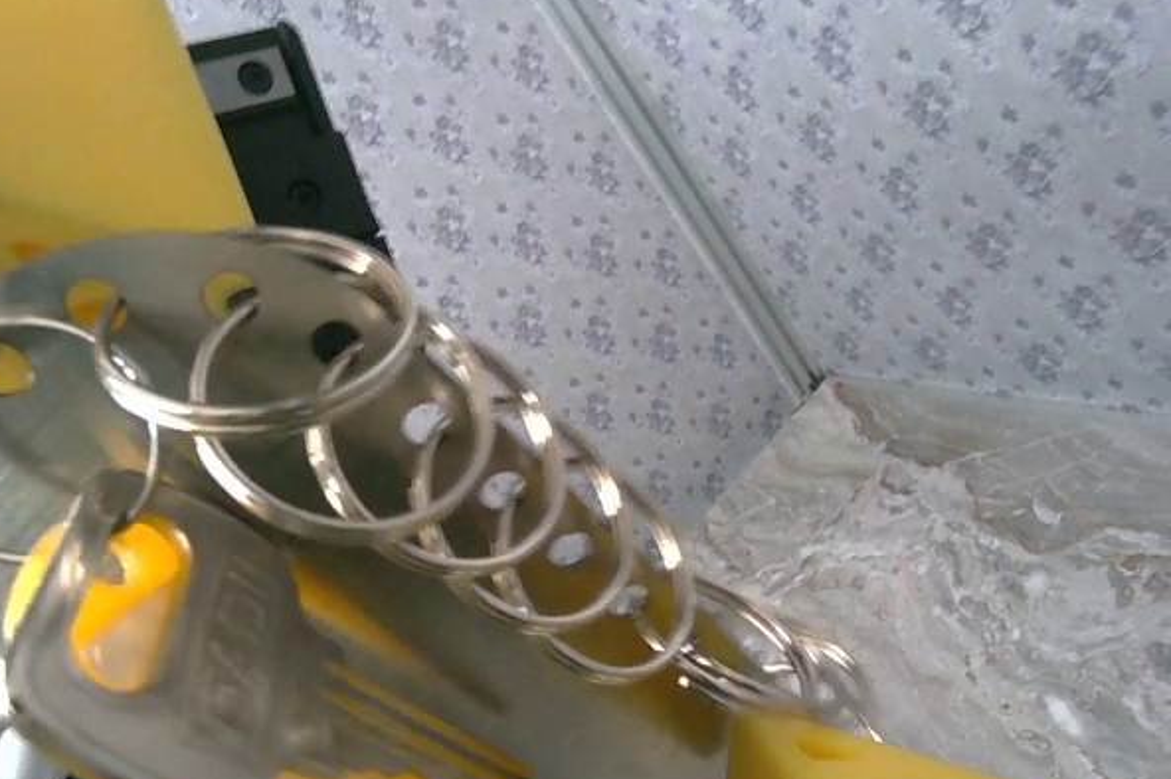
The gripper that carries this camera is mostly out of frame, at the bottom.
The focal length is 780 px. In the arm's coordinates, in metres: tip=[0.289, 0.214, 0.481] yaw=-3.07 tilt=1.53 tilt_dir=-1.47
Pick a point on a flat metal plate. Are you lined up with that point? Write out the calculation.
Flat metal plate: at (24, 313)
Where the gripper would land if lowered vertically: (549, 753)
Offset right in the picture: about -0.001 m
Offset up in the picture: about -0.005 m (measured parallel to the ground, though from here the point appears above the landing spot)
Picture right, in the arm's axes = (cos(yaw), sin(yaw)) = (cos(-3.07), sin(-3.07)) = (-0.997, -0.072)
Picture up, in the arm's axes = (-sin(yaw), cos(yaw)) = (0.072, -0.997)
Move = offset right * picture right + offset up * picture up = -0.001 * (-0.997, -0.072) + (-0.005) * (0.072, -0.997) = (0.001, 0.005) m
Target = tip + move = (0.289, 0.214) + (0.001, 0.005) = (0.290, 0.219) m
Distance to move = sqrt(0.001^2 + 0.005^2) = 0.005 m
Lined up (within 0.02 m)? 0.005 < 0.02, so yes
